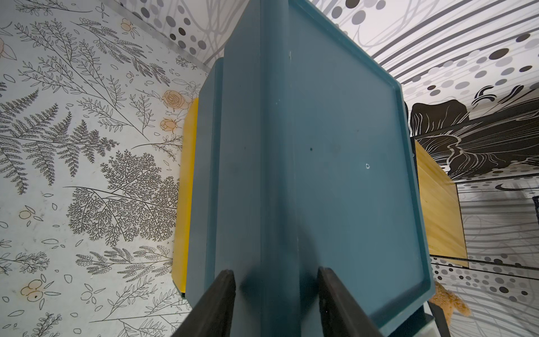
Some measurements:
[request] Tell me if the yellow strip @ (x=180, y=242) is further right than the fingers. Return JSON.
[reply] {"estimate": false}
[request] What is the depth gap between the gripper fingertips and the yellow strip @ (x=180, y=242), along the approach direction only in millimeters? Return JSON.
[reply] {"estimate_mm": 91}
